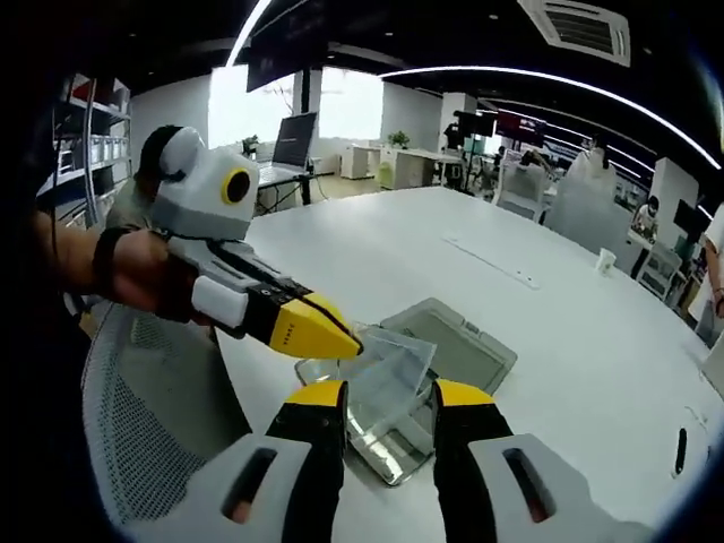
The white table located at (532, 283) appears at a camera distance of 48.8 centimeters.
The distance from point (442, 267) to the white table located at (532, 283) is 22.8 centimeters.
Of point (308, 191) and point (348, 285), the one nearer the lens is point (348, 285).
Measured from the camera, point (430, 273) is 49.2 centimeters away.
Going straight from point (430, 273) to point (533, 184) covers 195.1 centimeters.
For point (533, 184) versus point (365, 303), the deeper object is point (533, 184).
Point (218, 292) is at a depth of 9.8 centimeters.
